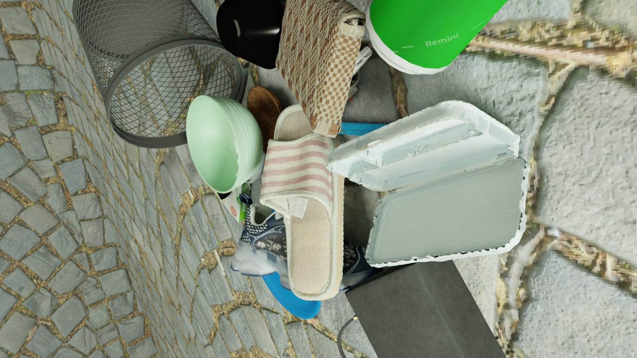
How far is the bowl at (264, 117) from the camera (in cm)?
70.1
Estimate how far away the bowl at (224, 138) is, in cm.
70.8
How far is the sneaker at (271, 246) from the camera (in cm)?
67.9
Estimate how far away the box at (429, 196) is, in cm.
44.5
